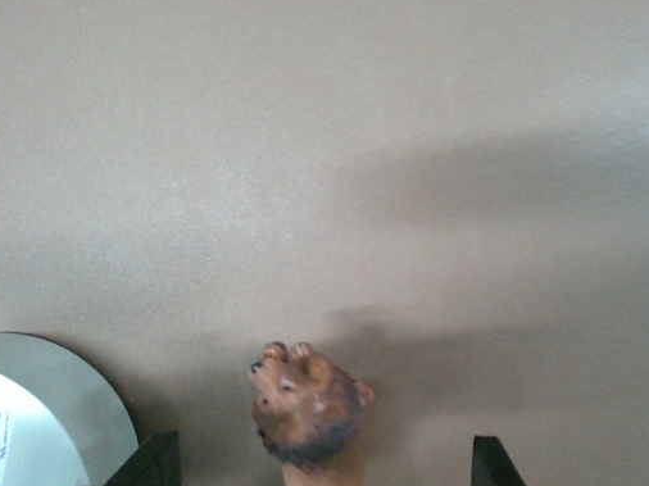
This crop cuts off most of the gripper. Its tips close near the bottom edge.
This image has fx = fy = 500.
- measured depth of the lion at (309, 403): 15.0 centimeters
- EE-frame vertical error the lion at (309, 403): up: 2.6 centimeters
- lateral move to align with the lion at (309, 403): left: 0.4 centimeters
